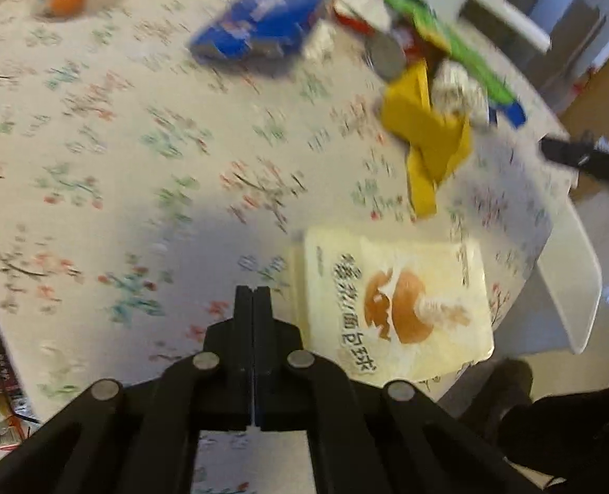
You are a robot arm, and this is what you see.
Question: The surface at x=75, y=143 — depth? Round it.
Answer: Around 7 inches.

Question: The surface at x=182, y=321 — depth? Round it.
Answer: Around 6 inches.

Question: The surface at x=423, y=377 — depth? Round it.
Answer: Around 7 inches.

